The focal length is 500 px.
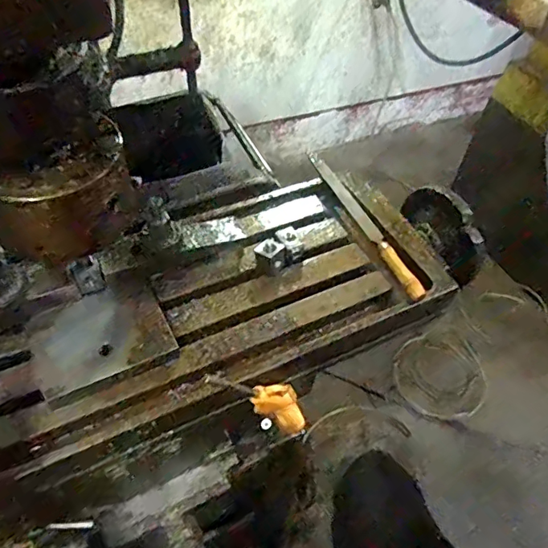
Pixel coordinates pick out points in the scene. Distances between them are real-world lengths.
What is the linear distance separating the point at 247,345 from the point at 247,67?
146.8 centimetres

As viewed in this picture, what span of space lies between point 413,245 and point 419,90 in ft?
5.74

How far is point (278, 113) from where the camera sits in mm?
1966

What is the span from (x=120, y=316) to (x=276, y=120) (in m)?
1.61

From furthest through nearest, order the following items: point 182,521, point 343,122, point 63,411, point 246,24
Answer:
point 343,122
point 246,24
point 182,521
point 63,411

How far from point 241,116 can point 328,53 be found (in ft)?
1.29

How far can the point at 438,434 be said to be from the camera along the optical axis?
1.37m

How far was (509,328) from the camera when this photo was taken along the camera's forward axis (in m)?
1.49

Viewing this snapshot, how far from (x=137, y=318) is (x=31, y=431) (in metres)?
0.14

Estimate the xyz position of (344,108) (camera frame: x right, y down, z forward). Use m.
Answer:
(0.293, -0.688, 2.099)

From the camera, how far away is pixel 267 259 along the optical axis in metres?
0.58

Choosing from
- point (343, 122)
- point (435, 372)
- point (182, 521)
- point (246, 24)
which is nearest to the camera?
point (182, 521)

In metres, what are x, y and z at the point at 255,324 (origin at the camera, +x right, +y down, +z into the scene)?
(-0.019, 0.054, 0.542)

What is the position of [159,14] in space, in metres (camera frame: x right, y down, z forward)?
(-0.342, -0.774, 1.505)

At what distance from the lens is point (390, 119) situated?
2210 millimetres

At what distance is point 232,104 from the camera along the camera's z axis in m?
1.84

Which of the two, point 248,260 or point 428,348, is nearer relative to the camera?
point 248,260

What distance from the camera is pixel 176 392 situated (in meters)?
0.50

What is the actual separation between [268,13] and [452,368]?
49.02 inches

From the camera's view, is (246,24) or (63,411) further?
(246,24)

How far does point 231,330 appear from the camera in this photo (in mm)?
536

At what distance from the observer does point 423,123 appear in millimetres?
2296

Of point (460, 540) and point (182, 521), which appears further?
point (460, 540)
